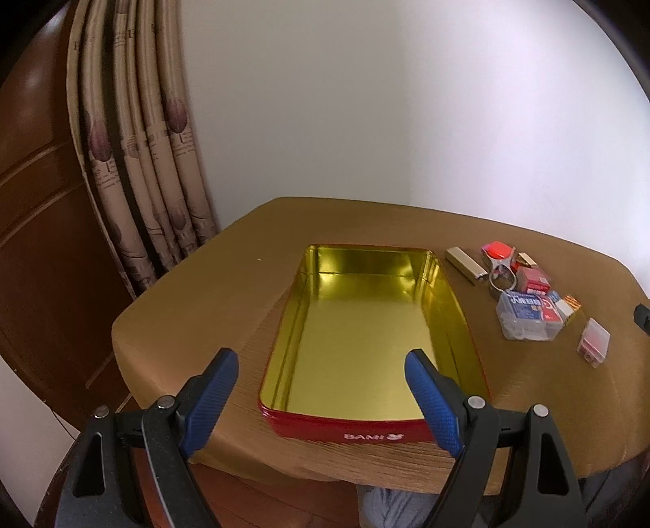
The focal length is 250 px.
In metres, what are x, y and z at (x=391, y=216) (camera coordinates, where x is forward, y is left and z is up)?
(0.562, -0.166, 0.143)

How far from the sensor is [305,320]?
1.037ft

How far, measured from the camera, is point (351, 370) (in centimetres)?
25.3

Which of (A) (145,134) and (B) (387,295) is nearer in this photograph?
(B) (387,295)

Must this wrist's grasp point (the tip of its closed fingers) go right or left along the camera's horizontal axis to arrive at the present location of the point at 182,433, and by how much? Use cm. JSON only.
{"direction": "left", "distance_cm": 4.3}

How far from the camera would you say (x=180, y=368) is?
26.3 cm

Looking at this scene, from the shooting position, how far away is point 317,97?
0.517 meters

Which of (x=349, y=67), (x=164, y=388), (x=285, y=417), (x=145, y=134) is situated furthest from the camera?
(x=145, y=134)

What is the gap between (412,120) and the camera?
47.5 centimetres

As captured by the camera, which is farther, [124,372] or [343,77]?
[343,77]

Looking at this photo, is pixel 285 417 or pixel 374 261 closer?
pixel 285 417

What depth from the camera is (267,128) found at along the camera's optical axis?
2.020ft

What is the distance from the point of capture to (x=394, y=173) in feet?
1.882

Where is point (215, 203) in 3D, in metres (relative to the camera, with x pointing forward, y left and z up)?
(0.852, 0.398, 0.275)

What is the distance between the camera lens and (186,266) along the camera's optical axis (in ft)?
1.482

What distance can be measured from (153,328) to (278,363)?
240 mm

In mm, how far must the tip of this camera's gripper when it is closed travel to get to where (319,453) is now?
133

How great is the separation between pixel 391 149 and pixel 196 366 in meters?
0.601

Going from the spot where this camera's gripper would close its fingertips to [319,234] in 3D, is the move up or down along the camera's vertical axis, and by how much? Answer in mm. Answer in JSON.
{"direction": "up", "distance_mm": 122}

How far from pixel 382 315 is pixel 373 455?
0.179m

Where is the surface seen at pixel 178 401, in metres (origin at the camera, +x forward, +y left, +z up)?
(0.068, 0.049, -0.043)

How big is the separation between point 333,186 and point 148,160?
61.9cm

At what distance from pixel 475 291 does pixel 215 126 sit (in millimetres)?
844

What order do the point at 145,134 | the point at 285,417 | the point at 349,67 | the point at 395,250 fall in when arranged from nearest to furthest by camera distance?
the point at 285,417
the point at 395,250
the point at 349,67
the point at 145,134

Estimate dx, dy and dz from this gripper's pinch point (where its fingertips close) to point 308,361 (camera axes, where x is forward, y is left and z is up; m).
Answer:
(0.137, 0.015, -0.060)

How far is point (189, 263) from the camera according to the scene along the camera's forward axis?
46.0 cm

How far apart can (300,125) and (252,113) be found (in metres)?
0.164
